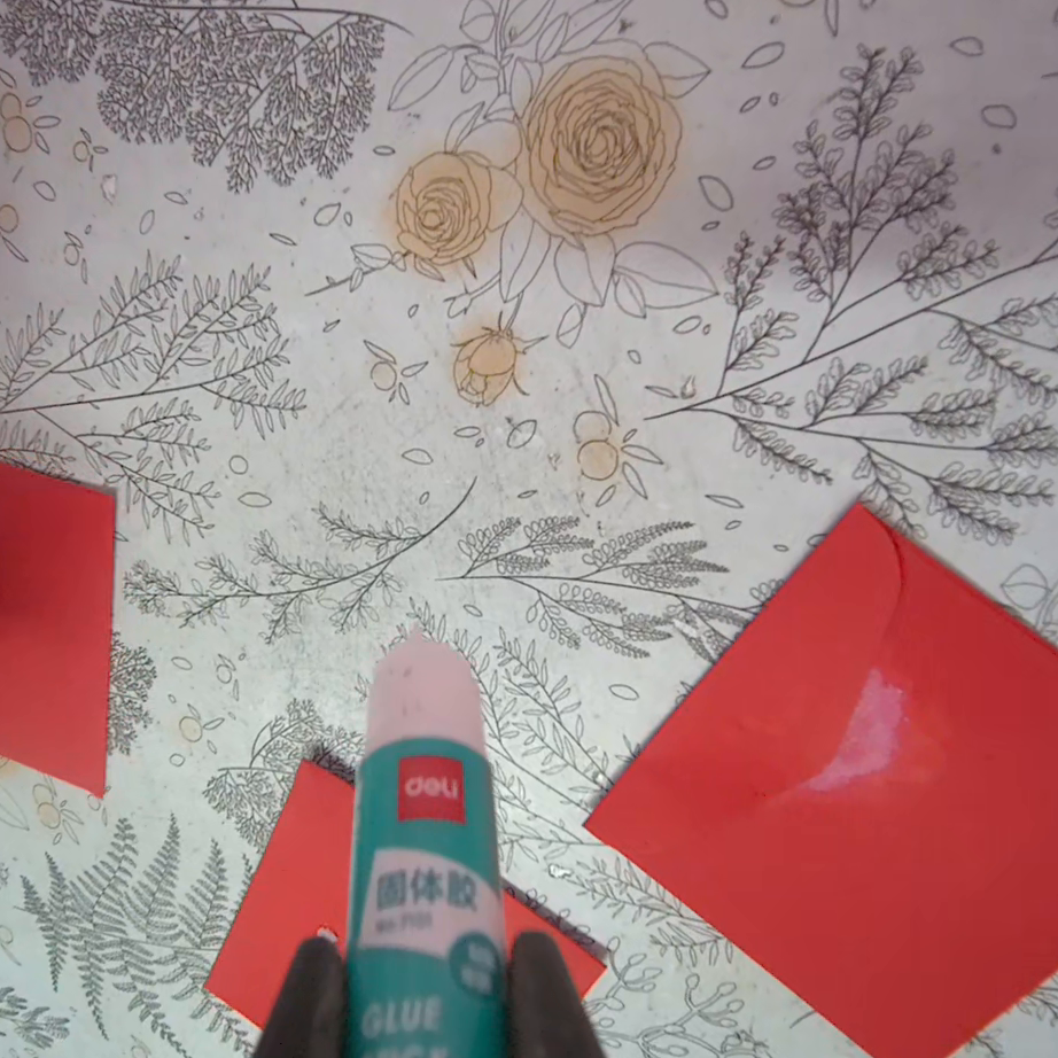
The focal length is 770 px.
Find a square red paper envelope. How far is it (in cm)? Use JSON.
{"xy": [904, 801], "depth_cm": 20.0}
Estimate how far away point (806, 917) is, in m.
0.215
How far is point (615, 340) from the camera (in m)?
0.201
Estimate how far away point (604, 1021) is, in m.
0.244
